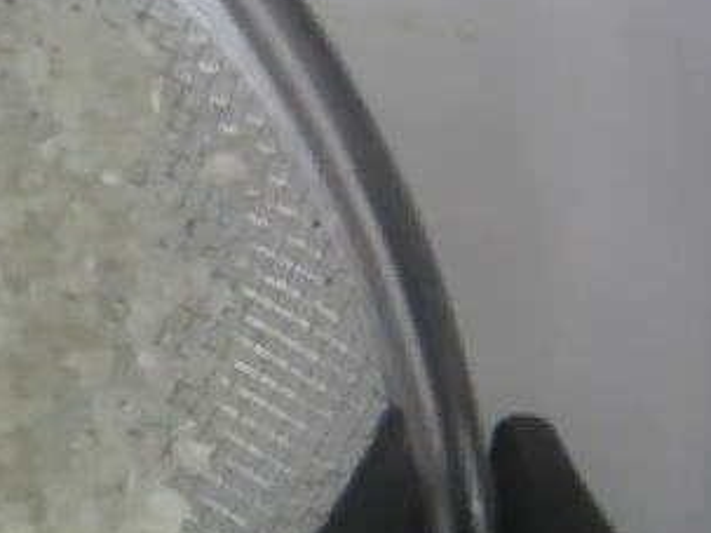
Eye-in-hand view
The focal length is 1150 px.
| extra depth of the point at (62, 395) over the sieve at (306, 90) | 1.5 inches. |
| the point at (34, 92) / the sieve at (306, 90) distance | 2.0 inches. |
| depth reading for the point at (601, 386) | 7.7 inches. |
